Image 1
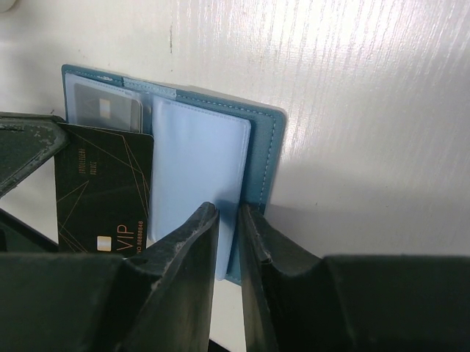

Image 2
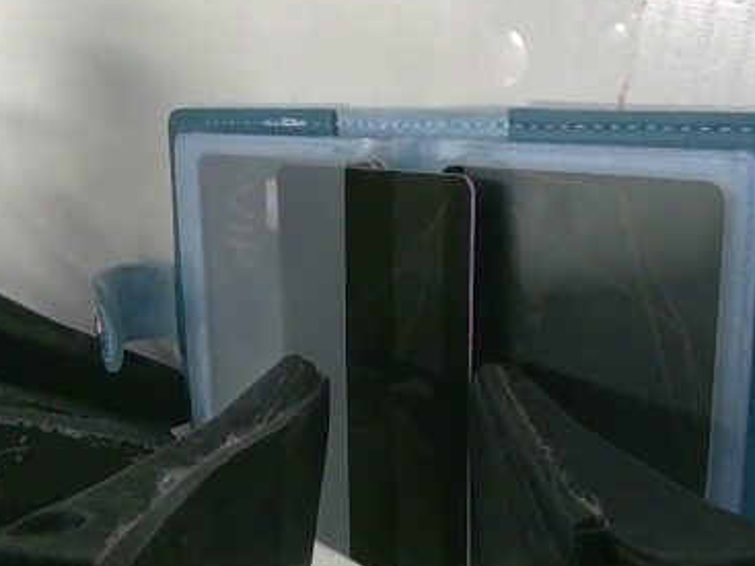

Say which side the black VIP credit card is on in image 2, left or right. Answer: right
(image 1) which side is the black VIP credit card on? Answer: left
